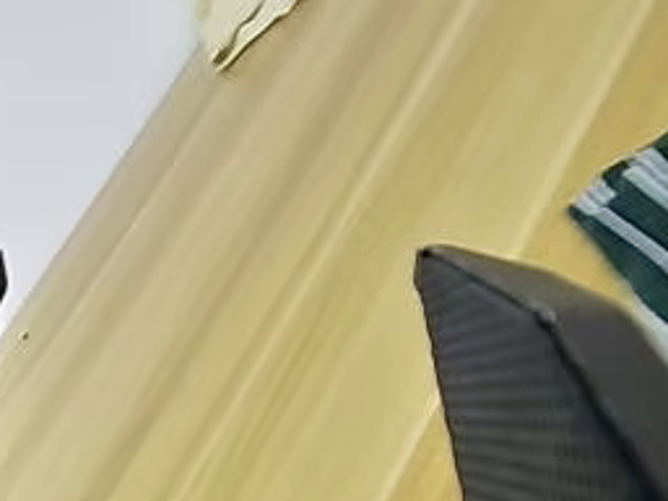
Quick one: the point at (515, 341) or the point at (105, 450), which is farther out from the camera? point at (105, 450)
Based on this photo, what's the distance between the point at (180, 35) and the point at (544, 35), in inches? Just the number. 17.2
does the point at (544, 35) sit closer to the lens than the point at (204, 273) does Yes
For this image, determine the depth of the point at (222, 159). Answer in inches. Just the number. 21.2
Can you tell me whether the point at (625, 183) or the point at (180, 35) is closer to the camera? point at (625, 183)
